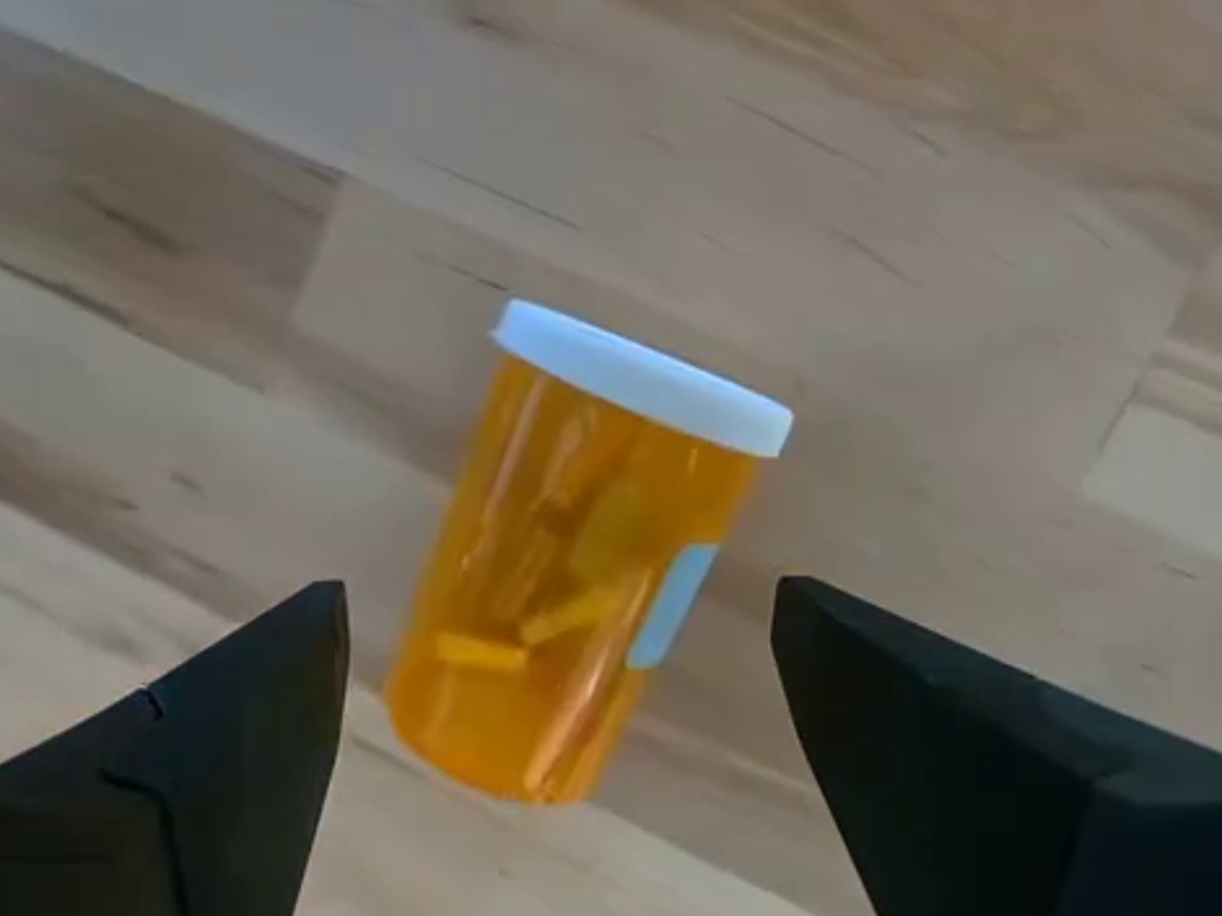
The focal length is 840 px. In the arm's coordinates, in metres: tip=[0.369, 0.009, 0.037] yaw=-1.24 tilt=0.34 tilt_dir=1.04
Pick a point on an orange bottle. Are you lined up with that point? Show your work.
Orange bottle: at (590, 582)
Spot straight below the gripper: (584, 588)
Offset right in the image ~ 0.001 m
Offset up in the image ~ 0.001 m
Image right, in the arm's axes = (cos(yaw), sin(yaw)) = (cos(-1.24), sin(-1.24)) = (0.325, -0.946)
Image up, in the arm's axes = (-sin(yaw), cos(yaw)) = (0.946, 0.325)
Move = offset right * image right + offset up * image up = 0.001 * (0.325, -0.946) + 0.001 * (0.946, 0.325) = (0.001, -0.001) m
Goal = tip + move = (0.369, 0.009) + (0.001, -0.001) = (0.370, 0.008) m
Distance to move = sqrt(0.001**2 + (-0.001)**2) = 0.001 m
Lined up (within 0.02 m)? 0.001 < 0.02, so yes
